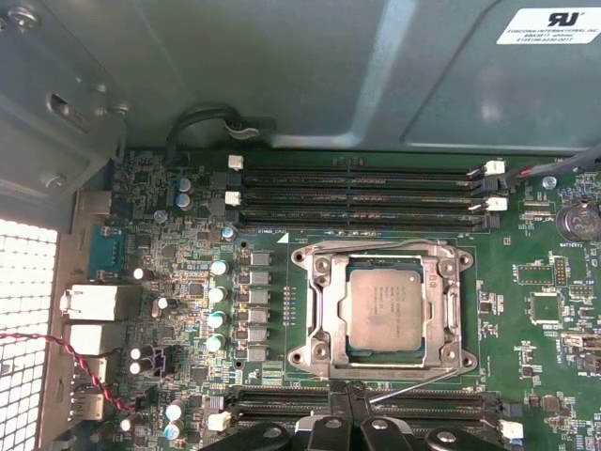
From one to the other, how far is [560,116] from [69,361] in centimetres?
26.8

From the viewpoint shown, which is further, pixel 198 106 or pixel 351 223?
pixel 351 223

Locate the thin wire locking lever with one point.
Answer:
[417,385]

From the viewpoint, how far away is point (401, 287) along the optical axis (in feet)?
0.66

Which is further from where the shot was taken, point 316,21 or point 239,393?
point 239,393

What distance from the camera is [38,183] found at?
14.6 centimetres

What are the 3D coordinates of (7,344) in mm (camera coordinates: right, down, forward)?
(-124, 48, 155)

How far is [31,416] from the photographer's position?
165 mm

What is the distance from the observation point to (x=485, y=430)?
0.629 feet

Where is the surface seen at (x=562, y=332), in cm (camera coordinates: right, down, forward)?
(14.6, 5.7, 20.6)

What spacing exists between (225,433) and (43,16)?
192mm

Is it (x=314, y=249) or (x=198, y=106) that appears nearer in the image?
(x=198, y=106)

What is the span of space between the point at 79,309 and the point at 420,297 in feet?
0.57

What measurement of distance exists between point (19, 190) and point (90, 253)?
6.6 cm

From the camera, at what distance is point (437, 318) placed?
0.20 metres

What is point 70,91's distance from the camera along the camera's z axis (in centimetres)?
14.2

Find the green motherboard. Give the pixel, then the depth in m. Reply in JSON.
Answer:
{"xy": [545, 310], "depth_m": 0.208}

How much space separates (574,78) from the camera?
14.4 cm

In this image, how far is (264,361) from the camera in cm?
20.0

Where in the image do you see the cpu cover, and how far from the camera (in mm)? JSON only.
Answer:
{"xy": [324, 310], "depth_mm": 203}
